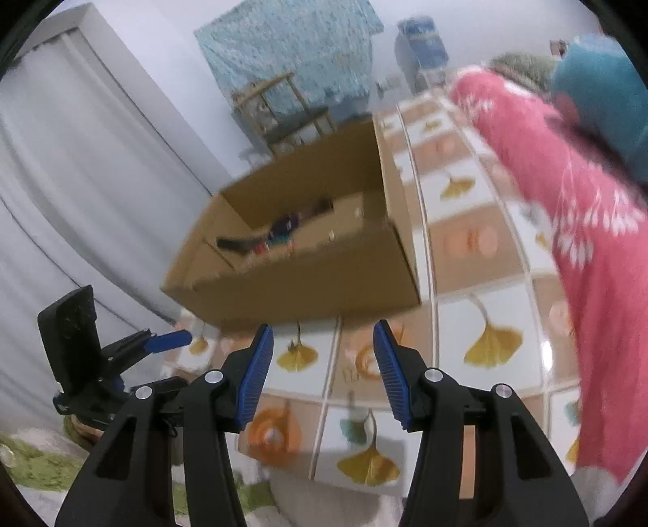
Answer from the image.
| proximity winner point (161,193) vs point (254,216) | Point (254,216) |
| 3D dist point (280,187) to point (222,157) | 1383 mm |
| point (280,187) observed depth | 364 mm |
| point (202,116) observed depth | 1282 mm |
